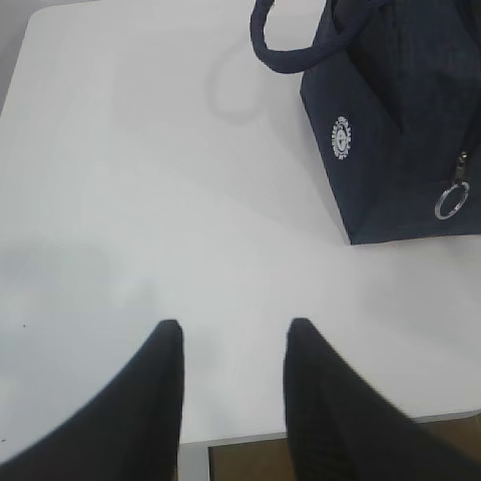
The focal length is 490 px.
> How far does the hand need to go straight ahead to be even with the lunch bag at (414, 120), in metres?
0.213m
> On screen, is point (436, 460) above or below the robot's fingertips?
Below
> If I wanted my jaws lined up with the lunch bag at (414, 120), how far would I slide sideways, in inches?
Right by 4.5in
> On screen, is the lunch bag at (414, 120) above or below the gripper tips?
Above
